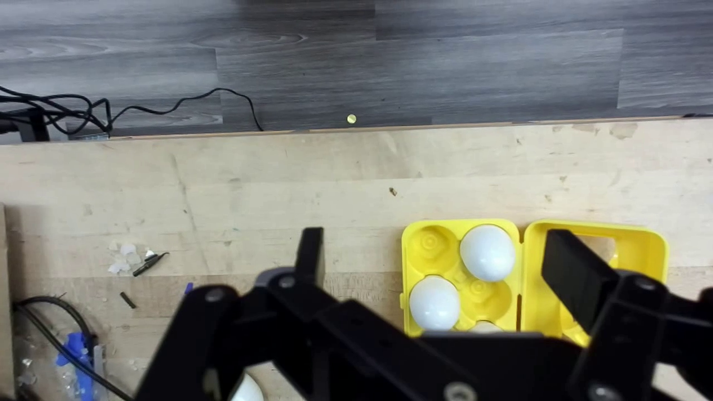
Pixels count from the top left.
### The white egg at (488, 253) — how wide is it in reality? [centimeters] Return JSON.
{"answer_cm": 4.5}

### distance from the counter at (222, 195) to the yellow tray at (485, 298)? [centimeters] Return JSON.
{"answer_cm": 26.7}

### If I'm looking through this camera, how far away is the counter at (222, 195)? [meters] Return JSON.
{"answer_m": 0.393}

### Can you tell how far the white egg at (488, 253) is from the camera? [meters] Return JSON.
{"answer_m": 0.338}

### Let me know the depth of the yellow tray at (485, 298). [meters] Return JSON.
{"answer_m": 0.381}

